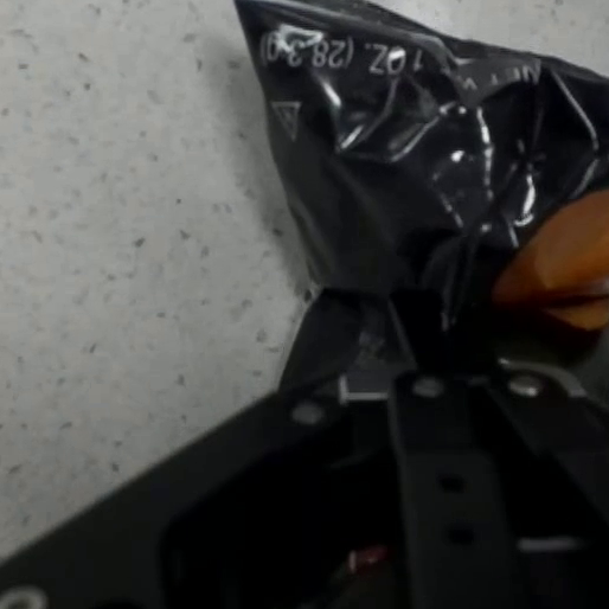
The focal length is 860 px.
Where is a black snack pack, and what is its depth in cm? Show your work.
Pixel: (504, 184)
Edges: (474, 307), (555, 58)
Size in the image = √((555 − 474)² + (307 − 58)²) = 262 px
Physical size ≈ 4.6 cm
Distance from the camera = focal length × physical size / size in the image = 860 × 4.6 / 262 = 15.1 cm
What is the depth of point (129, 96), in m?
0.208
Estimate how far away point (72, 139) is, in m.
0.208
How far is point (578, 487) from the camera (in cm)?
9.6
